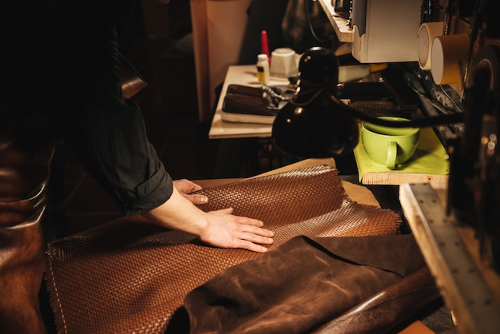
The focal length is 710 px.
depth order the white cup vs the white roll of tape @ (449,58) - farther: The white cup.
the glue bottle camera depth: 7.4 feet.
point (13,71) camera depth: 4.0 feet.
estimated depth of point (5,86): 4.0 feet.
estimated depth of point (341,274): 4.1 feet.
